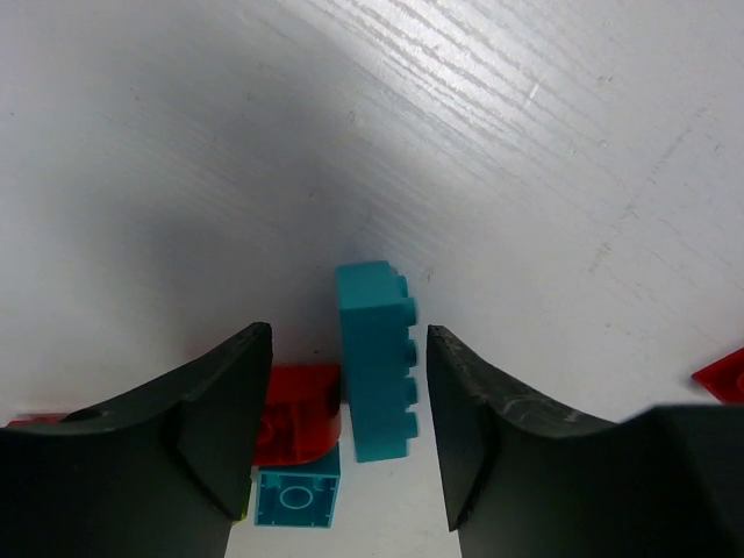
Prompt: Scanning this photo from top to bottom, which do you reach first, the small blue brick at <297, 500> or the light blue brick at <377, 366>?
Response: the light blue brick

Prompt: Calling sorted(objects, key=lambda o: o.y) on pixel coordinates with y pointing down, which is last, the small blue brick at <297, 500> or the light blue brick at <377, 366>?
Response: the small blue brick

